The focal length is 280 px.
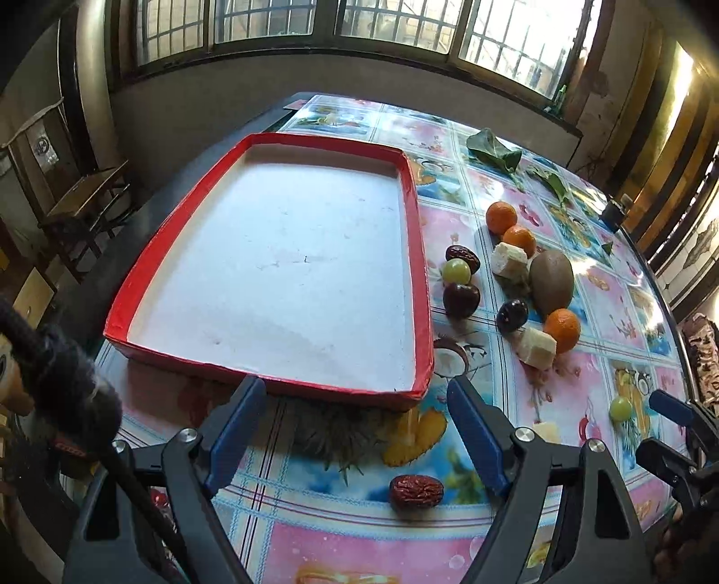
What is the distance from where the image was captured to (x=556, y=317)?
17.6 centimetres

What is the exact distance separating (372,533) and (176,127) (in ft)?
5.764

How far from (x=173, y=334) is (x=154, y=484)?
11.9cm

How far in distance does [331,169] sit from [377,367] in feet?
0.764

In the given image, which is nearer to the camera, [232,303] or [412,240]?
[232,303]

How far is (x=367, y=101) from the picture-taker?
45.8 cm

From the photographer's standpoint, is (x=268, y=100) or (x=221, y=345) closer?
(x=221, y=345)

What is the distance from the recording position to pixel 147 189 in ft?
4.493

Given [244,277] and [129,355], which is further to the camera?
[244,277]

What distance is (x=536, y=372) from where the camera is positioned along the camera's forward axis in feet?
0.575

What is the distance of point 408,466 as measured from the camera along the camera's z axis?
13.1 centimetres

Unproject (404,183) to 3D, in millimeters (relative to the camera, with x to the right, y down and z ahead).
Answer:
(51, -127, 270)

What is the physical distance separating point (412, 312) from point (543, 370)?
11.8cm

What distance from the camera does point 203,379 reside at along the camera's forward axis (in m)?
0.144

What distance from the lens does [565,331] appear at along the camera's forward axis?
6.55 inches

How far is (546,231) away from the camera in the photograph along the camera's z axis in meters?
0.296

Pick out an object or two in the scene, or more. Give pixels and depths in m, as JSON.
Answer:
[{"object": "red tray", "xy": [418, 252], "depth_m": 0.194}]

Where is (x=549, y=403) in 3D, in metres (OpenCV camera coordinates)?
(0.144, 0.074, 0.161)
